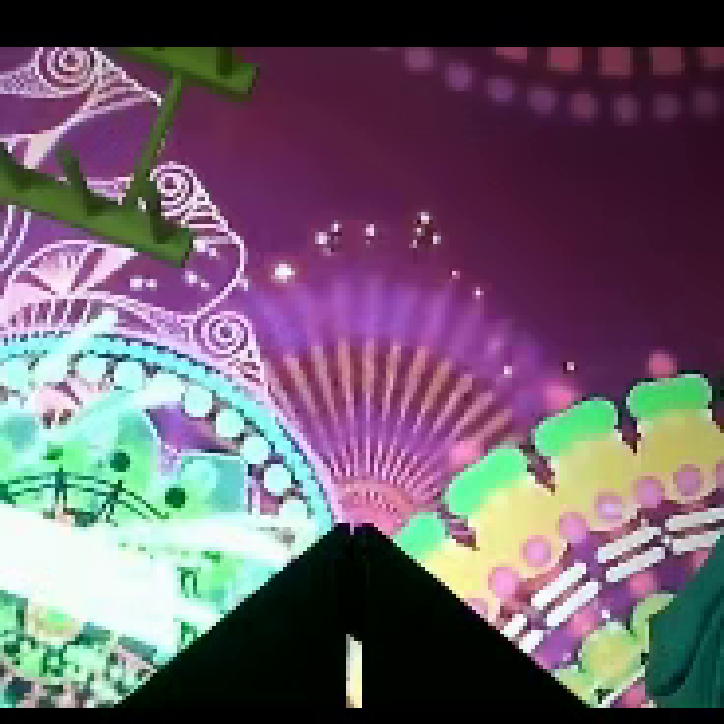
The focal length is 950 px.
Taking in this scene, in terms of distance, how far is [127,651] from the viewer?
19.94 inches

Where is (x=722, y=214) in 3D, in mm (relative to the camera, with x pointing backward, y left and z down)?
(-592, -222, -91)

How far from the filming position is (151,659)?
0.51 meters

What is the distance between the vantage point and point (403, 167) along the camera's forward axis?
1.867 ft

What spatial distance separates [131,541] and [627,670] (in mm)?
291

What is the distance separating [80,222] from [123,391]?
10.0 centimetres

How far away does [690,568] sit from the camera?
0.56 meters

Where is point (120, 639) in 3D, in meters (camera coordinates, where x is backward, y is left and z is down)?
(-0.507, 0.132, 0.151)

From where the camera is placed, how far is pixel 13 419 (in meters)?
0.52

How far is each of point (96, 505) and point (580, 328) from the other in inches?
11.76

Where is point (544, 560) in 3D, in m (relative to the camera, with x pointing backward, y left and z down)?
(-0.545, -0.106, 0.115)

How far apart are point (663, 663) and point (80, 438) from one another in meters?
0.35

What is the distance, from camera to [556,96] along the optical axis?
1.930 ft

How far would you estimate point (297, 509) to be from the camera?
53.0cm

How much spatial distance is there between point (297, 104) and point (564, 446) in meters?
0.26

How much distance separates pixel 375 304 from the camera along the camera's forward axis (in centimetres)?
55.5

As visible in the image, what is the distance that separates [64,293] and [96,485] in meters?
0.11

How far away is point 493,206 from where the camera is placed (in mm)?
574
